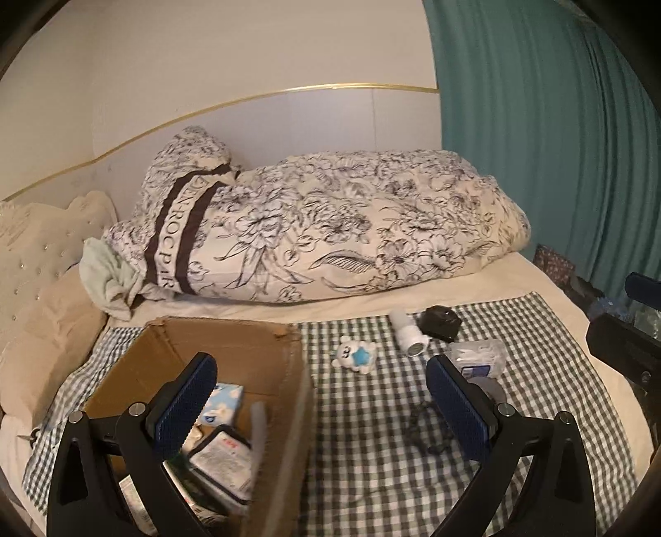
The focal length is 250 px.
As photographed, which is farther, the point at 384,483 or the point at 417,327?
the point at 417,327

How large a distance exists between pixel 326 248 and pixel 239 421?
0.357 meters

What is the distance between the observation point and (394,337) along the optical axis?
1.451 ft

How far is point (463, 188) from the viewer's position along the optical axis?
609mm

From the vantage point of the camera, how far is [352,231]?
0.530 meters

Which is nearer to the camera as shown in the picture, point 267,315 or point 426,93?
point 267,315

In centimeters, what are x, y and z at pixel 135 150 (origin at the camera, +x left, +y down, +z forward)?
(108.3, -78.1, 104.5)

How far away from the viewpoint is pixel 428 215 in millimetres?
573

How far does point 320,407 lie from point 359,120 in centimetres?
115.1

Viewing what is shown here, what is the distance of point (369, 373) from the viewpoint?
1.259ft

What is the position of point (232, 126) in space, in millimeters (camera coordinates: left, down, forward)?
(427, -765, 1016)

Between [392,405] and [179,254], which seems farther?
[179,254]

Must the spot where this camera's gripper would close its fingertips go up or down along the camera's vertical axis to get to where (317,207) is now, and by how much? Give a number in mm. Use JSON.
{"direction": "up", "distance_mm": 206}

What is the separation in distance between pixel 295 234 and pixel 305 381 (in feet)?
1.091

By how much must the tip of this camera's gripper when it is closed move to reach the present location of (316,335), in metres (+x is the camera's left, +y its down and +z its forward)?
(0.008, 0.060, 0.333)

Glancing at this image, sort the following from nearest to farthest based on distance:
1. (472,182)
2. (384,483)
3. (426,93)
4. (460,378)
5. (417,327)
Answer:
(460,378) < (384,483) < (417,327) < (472,182) < (426,93)

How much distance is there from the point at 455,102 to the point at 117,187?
79.55 inches

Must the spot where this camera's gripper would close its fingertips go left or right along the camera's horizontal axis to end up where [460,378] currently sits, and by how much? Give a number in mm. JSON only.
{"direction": "right", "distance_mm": 55}

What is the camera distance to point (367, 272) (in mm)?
518

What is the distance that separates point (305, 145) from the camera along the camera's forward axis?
3.516 feet

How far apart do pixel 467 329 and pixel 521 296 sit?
0.646 feet

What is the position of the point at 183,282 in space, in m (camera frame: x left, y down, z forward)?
(0.301, -0.002, 0.504)

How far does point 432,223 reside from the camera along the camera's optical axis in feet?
1.820

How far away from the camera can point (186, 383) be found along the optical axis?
8.0 centimetres

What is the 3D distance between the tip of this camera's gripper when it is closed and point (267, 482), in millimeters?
115

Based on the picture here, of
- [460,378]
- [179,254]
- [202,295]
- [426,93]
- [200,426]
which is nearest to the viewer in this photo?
[460,378]

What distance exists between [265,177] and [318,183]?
20.1cm
